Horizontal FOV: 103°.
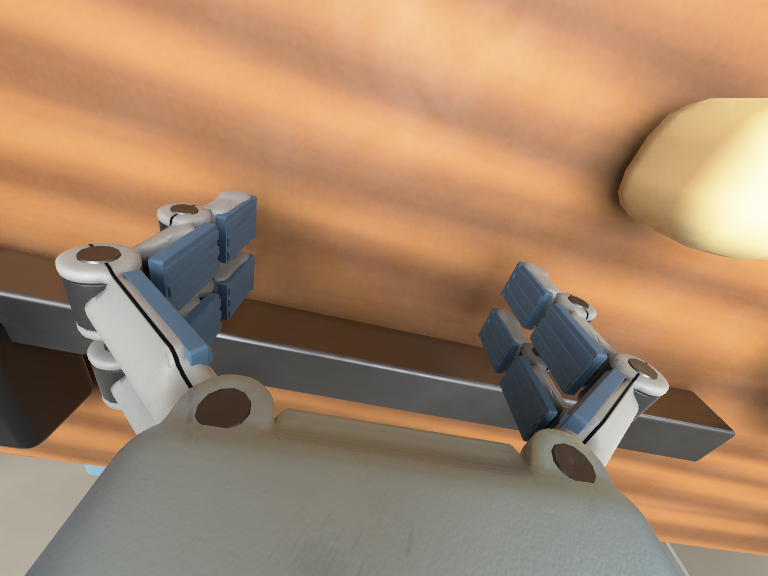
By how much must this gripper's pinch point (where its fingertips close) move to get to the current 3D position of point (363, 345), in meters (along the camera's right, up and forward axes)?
(-0.011, -0.039, 0.024)

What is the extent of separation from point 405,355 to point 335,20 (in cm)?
15.5

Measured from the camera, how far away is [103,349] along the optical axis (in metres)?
0.082

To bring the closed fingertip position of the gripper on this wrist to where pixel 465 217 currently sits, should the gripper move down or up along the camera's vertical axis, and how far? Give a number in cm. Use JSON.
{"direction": "up", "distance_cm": 2.9}

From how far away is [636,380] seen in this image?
0.085 m

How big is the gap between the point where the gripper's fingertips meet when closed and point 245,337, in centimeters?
7.7

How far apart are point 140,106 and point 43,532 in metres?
1.961

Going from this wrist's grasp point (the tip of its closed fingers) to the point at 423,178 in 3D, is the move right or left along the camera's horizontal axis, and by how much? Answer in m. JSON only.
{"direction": "right", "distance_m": 0.020}

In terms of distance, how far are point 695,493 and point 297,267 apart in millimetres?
435

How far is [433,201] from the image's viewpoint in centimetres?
15.1

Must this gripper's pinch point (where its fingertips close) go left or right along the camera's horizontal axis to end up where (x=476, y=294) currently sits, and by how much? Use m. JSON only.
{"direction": "right", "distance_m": 0.055}

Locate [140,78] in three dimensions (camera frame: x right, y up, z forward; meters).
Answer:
(-0.100, 0.086, 0.126)

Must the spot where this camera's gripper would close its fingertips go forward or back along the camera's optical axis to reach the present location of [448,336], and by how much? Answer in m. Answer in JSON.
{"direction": "forward", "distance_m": 0.049}

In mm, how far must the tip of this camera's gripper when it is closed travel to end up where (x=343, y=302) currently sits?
45

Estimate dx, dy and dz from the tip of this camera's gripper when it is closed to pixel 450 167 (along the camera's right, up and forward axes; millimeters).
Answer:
(32, 50, -6)

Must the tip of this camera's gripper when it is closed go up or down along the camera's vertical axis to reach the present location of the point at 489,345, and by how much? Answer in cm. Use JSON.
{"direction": "down", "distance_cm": 3.6}

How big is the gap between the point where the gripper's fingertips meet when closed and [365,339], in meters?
0.047

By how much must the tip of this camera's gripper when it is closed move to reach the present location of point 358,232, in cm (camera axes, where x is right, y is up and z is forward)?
(-1.3, 2.2, 1.2)

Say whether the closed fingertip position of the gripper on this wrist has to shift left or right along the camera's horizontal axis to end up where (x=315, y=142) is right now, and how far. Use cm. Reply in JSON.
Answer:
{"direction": "left", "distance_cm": 3.0}

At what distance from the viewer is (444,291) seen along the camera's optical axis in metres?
0.179
